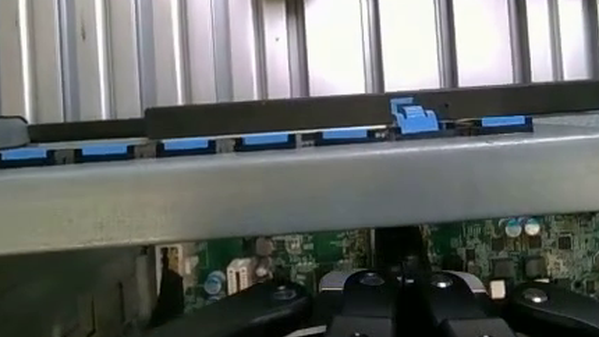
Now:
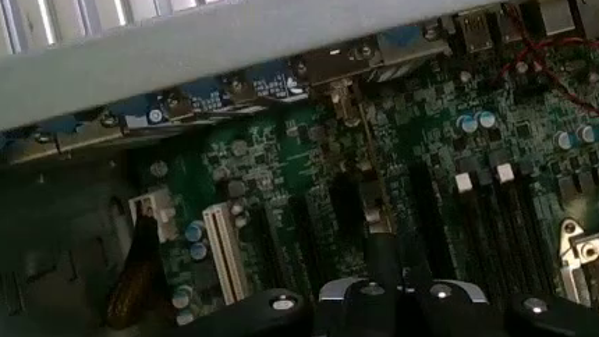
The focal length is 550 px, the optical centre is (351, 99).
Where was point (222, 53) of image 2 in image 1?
[325, 211]
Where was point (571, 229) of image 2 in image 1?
out of view
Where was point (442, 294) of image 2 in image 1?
on the gripper
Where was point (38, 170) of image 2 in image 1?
hidden
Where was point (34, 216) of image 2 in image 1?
[66, 273]
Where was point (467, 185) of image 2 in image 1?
[501, 294]
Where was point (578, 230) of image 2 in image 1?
out of view
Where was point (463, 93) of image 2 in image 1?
hidden
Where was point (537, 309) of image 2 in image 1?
on the gripper
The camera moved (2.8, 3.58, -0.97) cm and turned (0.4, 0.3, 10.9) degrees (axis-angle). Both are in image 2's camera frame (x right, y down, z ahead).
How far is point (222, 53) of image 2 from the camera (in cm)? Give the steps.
In image 1: (325, 211)
Lens distortion: small
With the camera's turn undone = (325, 211) rotated by (-0.4, -0.3, -10.9) degrees = (344, 218)
Shift in y = 218 − 53 = 165 px
Pixels from centre = 218 − 99 = 119 px
Depth = (focal length × move down − pixels from centre × move ahead) / shift = (550 × 3.58 − 119 × (-0.97)) / 165 = (1969 − (-115.43)) / 165 = 2084.43 / 165 = 12.6 cm
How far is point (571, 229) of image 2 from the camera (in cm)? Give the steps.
In image 1: out of view, so can't triangulate
Estimated depth ≈ 27.7 cm
